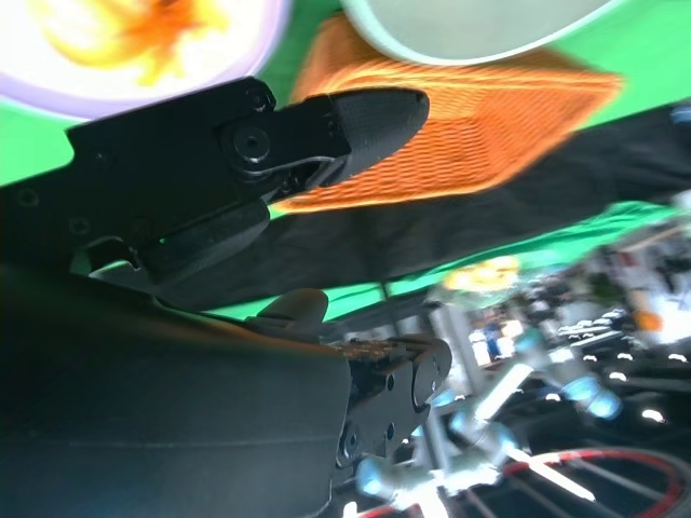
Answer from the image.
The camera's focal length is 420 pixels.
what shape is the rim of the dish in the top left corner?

round

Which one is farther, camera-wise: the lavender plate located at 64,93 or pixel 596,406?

Probably pixel 596,406.

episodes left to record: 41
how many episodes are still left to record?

There are 41 episodes left to record.

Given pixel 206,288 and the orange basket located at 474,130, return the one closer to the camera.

It looks like the orange basket located at 474,130 is nearer.

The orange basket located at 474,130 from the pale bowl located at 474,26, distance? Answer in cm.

Roughly 24.8 cm.

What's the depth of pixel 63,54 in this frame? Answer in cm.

I'd estimate 25.4 cm.

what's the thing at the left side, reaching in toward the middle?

a black robot gripper

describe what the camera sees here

A black gripper is in front of a green surface with an orange woven basket and two pale round dishes, with a blurry, cluttered room and robot arms in the background.

